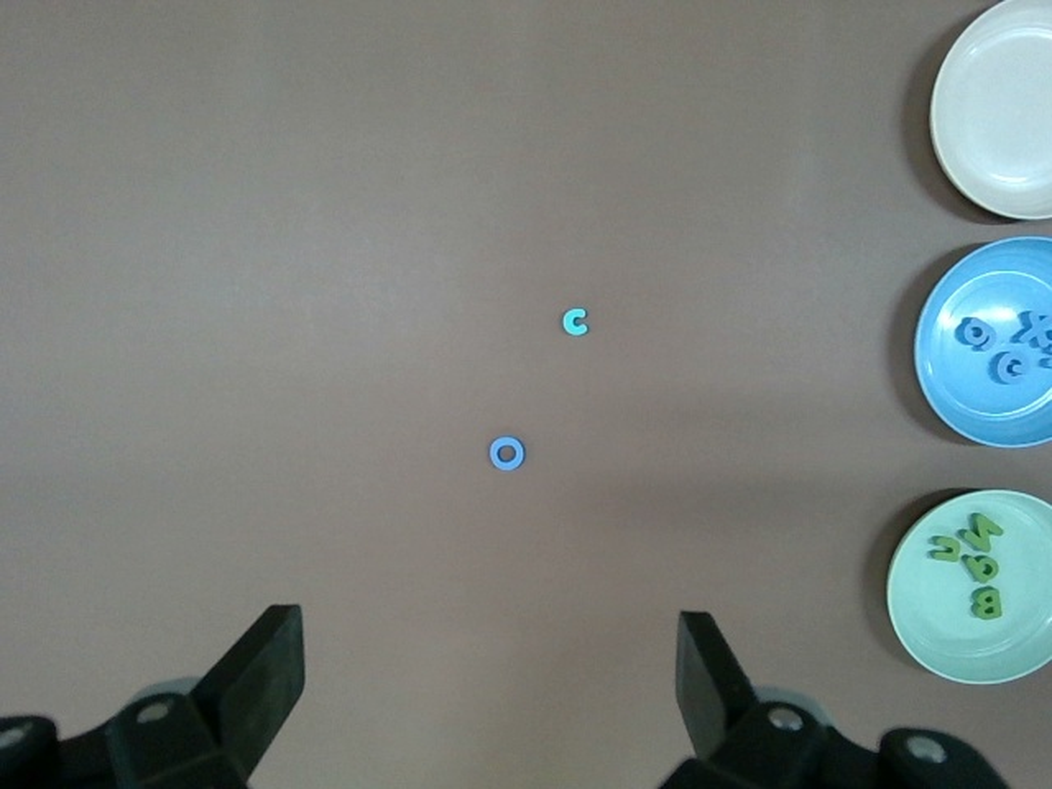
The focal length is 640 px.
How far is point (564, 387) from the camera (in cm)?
62.3
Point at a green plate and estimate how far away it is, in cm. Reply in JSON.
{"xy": [970, 587], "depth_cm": 64.2}
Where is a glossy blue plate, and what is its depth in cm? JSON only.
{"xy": [983, 327], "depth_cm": 61.8}
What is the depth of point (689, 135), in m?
0.60
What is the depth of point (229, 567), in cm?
63.8
